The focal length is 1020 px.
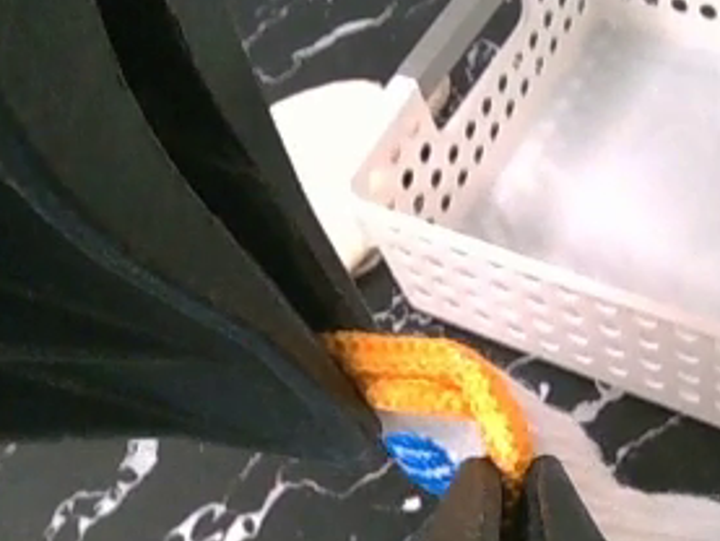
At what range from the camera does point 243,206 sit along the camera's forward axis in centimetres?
13.0

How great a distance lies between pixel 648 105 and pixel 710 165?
1.90 inches

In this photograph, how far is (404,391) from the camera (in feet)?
0.478

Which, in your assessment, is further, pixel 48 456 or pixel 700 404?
pixel 48 456

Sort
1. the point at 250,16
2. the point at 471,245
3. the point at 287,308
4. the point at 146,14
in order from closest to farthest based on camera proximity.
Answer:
1. the point at 146,14
2. the point at 287,308
3. the point at 471,245
4. the point at 250,16

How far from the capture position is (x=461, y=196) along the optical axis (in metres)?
0.458

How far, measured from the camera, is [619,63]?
499 mm

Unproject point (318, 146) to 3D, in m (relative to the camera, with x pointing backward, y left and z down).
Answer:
(-0.502, 0.018, -0.058)

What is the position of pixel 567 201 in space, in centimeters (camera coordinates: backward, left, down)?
(-45.9, -9.5, -3.1)

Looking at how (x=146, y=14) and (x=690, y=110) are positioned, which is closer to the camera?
(x=146, y=14)

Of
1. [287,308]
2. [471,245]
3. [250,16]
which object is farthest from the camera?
[250,16]

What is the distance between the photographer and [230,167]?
0.126m

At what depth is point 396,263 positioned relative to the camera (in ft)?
1.354

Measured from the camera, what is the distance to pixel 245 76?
0.128 metres

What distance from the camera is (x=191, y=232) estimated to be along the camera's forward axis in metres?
0.113

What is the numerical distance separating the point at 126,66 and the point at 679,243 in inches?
13.89

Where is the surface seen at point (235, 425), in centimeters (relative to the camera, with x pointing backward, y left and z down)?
(-15.1, 1.8, 2.3)

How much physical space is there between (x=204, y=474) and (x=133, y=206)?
1.121ft

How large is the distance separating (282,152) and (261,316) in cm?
2.2

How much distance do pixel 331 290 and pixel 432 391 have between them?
0.066ft

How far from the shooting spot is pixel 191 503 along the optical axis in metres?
0.424

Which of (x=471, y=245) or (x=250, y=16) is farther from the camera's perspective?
(x=250, y=16)

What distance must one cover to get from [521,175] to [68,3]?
40.1cm
